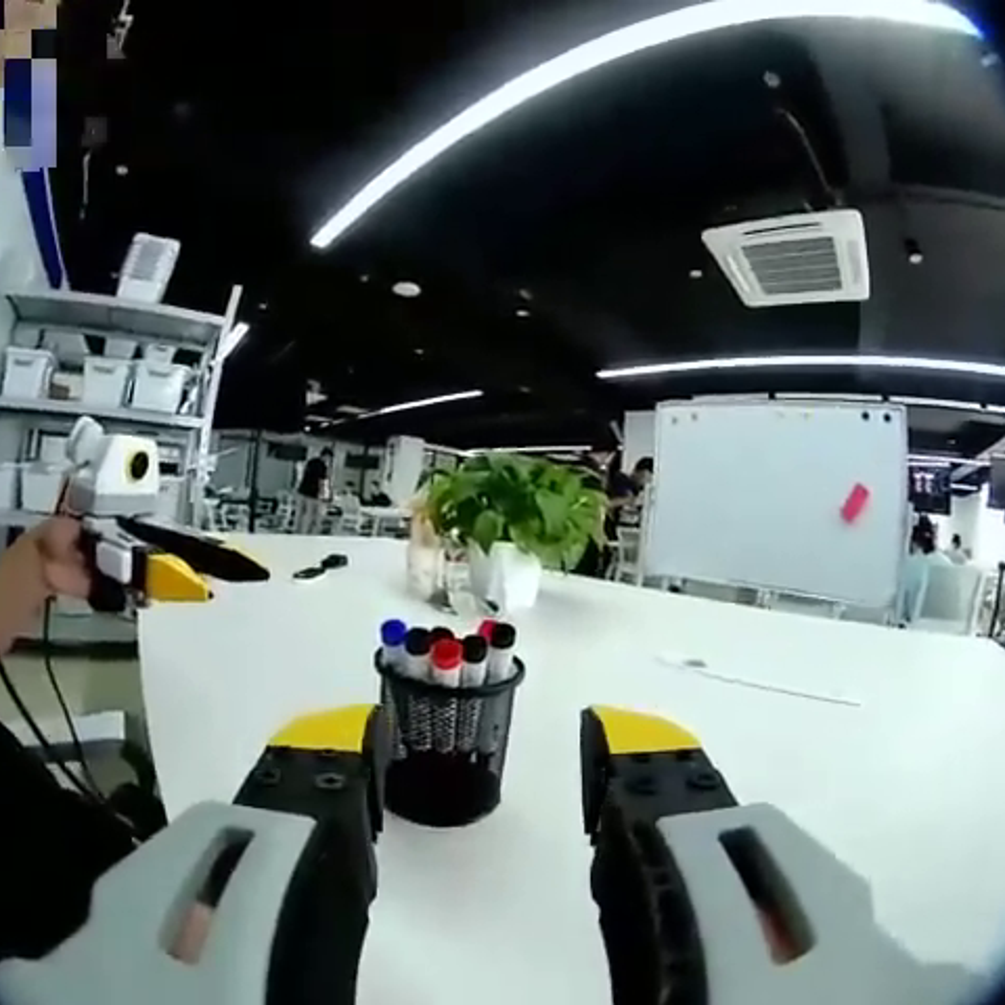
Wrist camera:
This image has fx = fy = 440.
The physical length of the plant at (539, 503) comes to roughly 355 millimetres.
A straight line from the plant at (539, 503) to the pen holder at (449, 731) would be 562 millimetres long.
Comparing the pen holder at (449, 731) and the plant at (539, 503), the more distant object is the plant.
